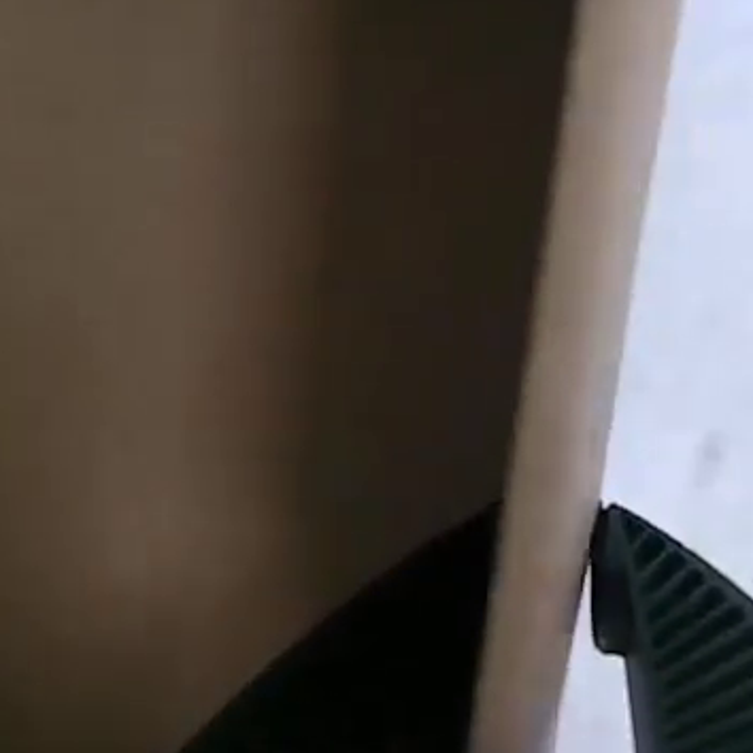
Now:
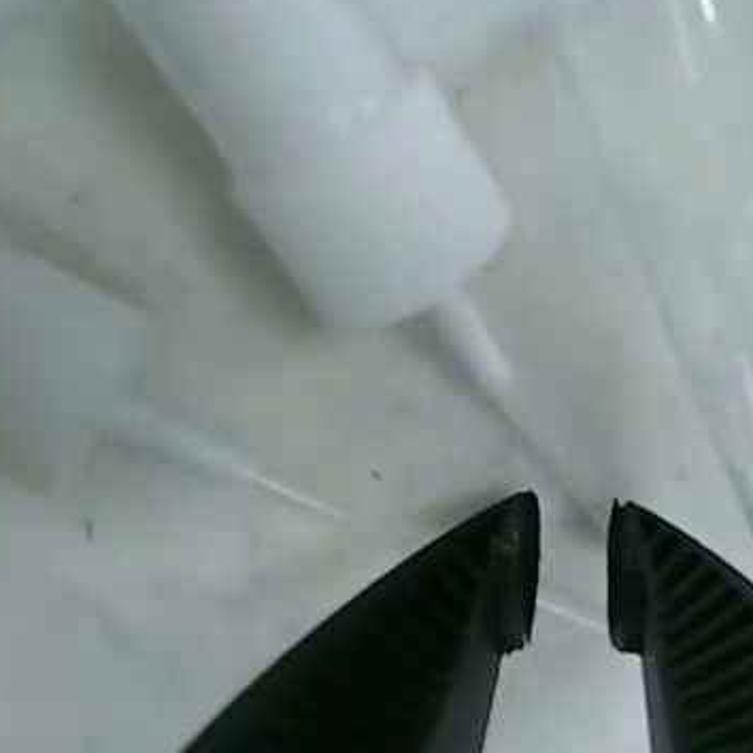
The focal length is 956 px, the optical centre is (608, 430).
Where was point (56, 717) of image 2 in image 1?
out of view
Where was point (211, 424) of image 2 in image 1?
out of view
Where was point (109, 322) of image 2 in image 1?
out of view
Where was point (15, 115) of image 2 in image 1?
out of view
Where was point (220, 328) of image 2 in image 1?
out of view
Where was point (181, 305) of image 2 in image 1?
out of view
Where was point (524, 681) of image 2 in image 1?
out of view
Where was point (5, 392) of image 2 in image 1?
out of view
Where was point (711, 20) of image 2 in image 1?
out of view
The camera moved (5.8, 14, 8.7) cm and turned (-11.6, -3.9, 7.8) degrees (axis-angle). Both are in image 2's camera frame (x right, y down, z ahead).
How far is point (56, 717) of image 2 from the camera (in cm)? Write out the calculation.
In image 1: out of view, so can't triangulate
Estimated depth ≈ 14.3 cm
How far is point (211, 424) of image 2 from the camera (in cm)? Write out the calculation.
In image 1: out of view, so can't triangulate
Estimated depth ≈ 12.9 cm
